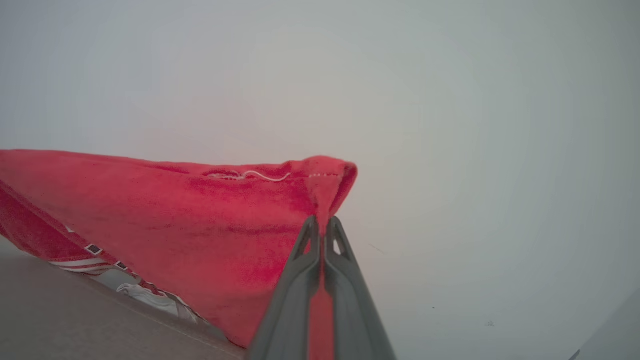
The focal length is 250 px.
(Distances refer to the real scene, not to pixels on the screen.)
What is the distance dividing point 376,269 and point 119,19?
39.4cm

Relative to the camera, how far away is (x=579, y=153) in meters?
0.187

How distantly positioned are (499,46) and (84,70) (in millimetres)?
440

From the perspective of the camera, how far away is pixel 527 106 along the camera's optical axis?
0.185m

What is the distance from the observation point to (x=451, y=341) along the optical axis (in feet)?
0.999

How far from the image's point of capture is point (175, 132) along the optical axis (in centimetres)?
28.9

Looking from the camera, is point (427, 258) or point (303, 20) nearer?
point (303, 20)

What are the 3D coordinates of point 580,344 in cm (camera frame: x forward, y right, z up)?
(25.5, 29.1, -16.4)

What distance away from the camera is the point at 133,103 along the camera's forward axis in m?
0.289

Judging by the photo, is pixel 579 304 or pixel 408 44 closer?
pixel 408 44

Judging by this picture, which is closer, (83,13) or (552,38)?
(552,38)

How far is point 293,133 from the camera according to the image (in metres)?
0.249

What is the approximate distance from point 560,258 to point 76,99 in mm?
593

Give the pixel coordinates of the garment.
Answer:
(174, 214)

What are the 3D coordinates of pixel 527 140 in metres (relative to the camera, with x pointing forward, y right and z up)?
(0.194, 0.168, 0.047)

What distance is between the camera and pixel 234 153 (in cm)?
27.8

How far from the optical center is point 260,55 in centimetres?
22.6

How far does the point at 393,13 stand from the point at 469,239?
21.4 centimetres
